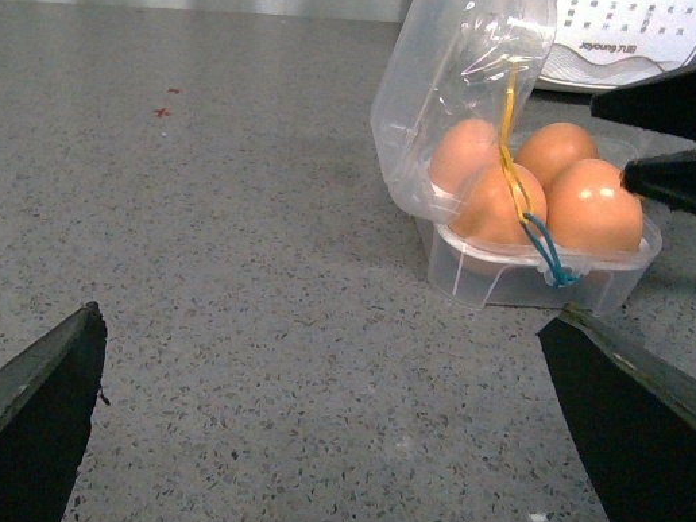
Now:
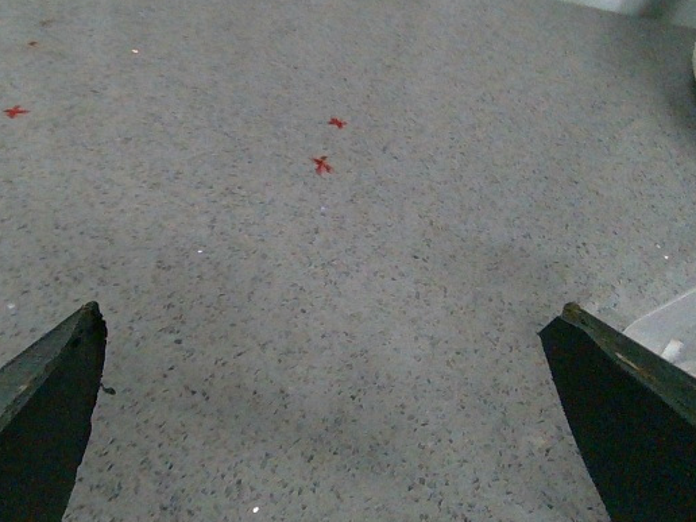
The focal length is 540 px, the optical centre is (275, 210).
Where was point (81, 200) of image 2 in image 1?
out of view
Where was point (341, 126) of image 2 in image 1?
[180, 93]
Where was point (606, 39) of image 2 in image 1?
[391, 34]
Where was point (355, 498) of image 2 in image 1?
[199, 272]
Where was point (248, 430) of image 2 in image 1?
[107, 251]
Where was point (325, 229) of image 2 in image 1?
[168, 144]
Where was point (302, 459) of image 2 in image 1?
[154, 259]
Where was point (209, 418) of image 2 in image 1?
[72, 249]
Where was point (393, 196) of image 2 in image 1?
[224, 123]
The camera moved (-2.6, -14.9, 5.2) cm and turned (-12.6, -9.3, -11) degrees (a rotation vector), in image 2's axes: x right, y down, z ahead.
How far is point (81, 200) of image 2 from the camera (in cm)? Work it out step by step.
Same point in image 1: out of view, so can't triangulate
Estimated depth ~ 31.5 cm
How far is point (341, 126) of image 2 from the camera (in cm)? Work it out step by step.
Same point in image 1: (180, 93)
Lens distortion: small
With the camera's turn undone = (180, 93) rotated by (12.6, 9.3, 11) degrees = (302, -46)
Parallax in y = -46 - 126 = -172 px
Pixels from centre = -46 - 210 = -256 px
Depth = (focal length * move down - pixels from centre * move ahead) / parallax = (540 * (-14.9) - (-256) * 5.2) / (-172) = (-8046 - (-1331.2)) / (-172) = -6714.8 / (-172) = 39.0 cm
